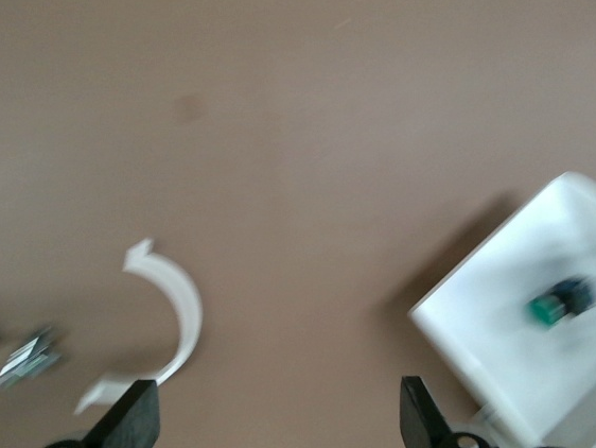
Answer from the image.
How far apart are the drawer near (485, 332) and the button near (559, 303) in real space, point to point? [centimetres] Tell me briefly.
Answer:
Roughly 10.6 cm.
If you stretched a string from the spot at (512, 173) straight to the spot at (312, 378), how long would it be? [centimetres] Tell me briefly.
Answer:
Around 39.2 cm.
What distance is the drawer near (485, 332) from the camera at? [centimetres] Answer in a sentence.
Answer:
The depth is 55.7 cm.
